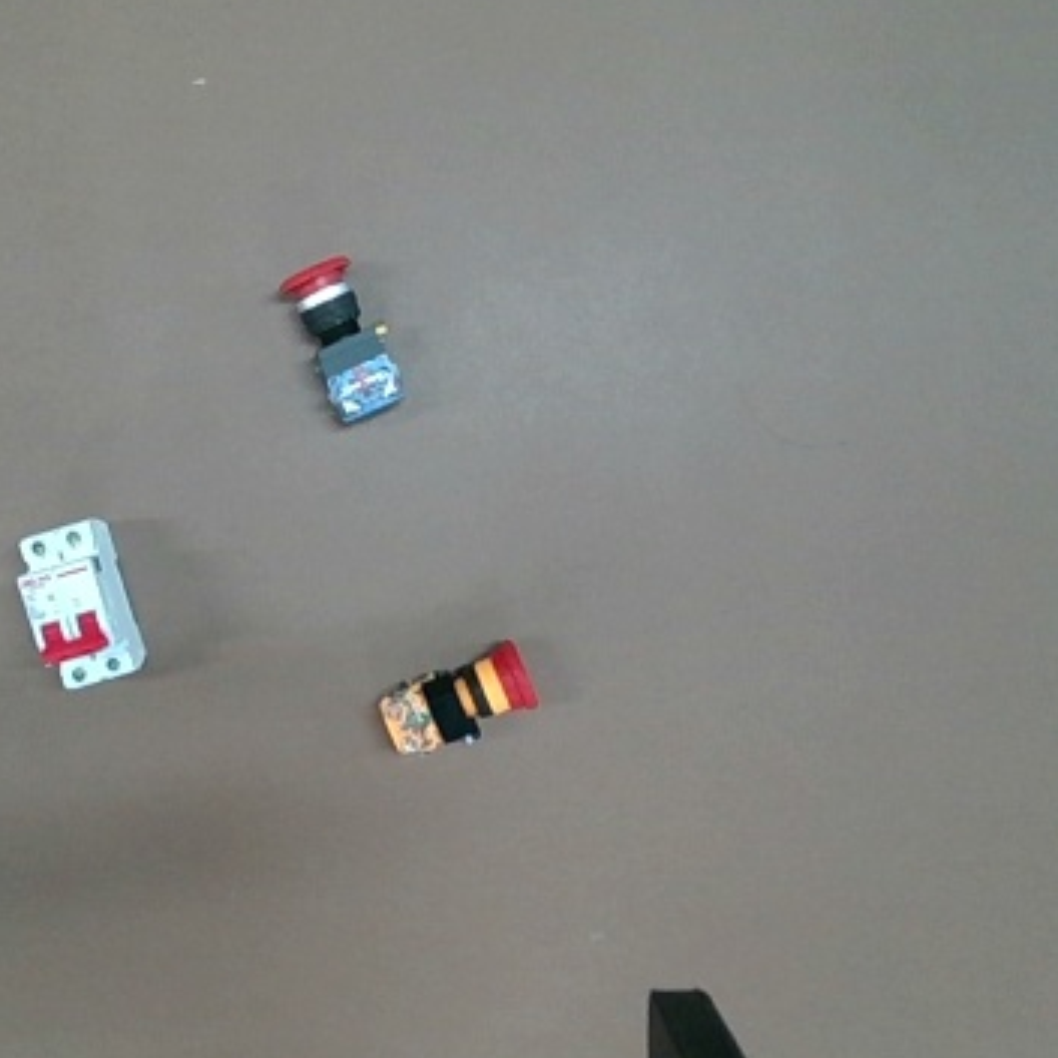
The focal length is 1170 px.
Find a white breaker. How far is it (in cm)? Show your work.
Position in the image: (85, 629)
Opposite edges: (55, 531), (100, 681)
Apparent span = √((100 − 55)² + (681 − 531)²) = 157 px
Physical span ≈ 7.6 cm
Distance from the camera = focal length × physical span ÷ apparent span = 1170 × 7.6 ÷ 157 = 56.6 cm
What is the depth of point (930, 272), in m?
0.604
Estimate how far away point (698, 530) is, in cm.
61.4
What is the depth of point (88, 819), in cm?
61.7
